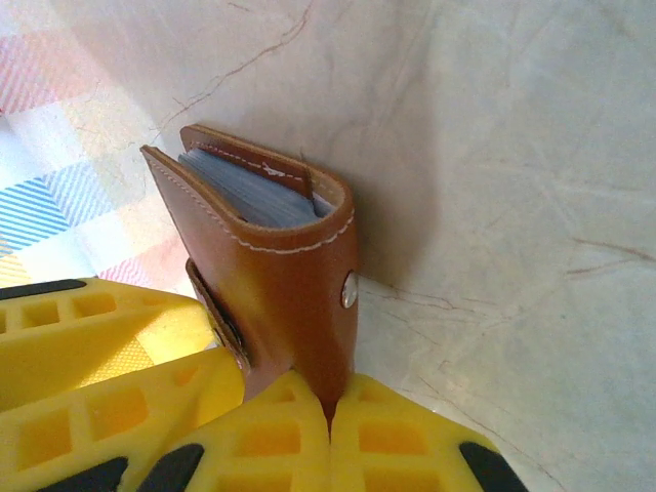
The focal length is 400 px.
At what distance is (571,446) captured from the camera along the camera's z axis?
6.7cm

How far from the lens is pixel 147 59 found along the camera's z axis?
118mm

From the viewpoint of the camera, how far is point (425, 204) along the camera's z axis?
6.6cm

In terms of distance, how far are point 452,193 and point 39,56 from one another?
9.87 inches

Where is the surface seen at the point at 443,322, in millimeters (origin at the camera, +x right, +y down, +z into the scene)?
(23, 14, 76)

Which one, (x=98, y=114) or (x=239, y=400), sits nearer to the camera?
(x=239, y=400)

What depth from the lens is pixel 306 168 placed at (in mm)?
80

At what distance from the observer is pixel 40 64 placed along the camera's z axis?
0.22 meters

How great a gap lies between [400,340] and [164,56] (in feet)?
0.32

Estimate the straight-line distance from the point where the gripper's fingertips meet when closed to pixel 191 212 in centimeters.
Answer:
5.4

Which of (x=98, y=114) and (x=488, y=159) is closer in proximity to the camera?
(x=488, y=159)

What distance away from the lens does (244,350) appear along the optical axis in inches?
4.47

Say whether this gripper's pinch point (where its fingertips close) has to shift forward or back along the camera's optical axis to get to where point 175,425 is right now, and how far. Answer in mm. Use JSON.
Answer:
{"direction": "back", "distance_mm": 17}

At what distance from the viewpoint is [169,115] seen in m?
0.12

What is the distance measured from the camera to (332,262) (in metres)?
0.07

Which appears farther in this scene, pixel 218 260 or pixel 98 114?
pixel 98 114

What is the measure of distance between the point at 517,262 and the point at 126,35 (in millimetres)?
125

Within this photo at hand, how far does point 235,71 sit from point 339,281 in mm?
52

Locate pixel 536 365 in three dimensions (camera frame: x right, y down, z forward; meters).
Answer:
(0.035, 0.019, 0.065)

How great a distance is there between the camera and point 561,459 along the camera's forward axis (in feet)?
0.23

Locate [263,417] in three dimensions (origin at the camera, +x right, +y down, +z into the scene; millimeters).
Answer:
(-11, 30, 72)

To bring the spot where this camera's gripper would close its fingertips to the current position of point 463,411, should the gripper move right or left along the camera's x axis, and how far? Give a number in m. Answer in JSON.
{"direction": "right", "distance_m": 0.028}

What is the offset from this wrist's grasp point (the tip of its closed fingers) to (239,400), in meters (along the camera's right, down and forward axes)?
(-0.023, 0.004, 0.009)

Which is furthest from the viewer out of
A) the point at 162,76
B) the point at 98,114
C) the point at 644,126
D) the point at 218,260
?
the point at 98,114

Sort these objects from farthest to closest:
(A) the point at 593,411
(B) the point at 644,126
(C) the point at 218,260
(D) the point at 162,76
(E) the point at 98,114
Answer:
(E) the point at 98,114 → (D) the point at 162,76 → (C) the point at 218,260 → (A) the point at 593,411 → (B) the point at 644,126

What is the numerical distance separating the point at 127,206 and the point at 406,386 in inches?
7.70
